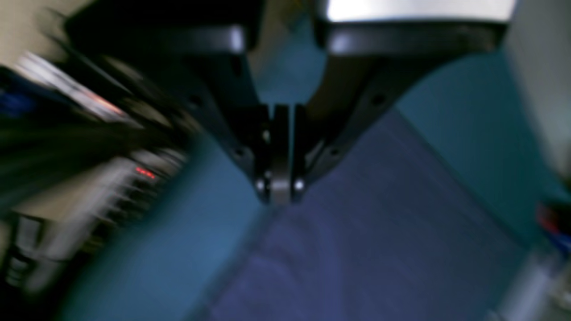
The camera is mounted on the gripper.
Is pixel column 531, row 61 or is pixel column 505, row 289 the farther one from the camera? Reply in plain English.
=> It's pixel column 505, row 289.
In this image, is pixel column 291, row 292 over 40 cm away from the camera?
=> no
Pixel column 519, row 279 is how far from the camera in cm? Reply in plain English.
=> Around 43.1 cm.
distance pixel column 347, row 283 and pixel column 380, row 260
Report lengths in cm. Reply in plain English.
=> The distance is about 5.2 cm.
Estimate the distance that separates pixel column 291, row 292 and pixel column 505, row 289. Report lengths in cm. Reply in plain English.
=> Estimated: 43.1 cm.
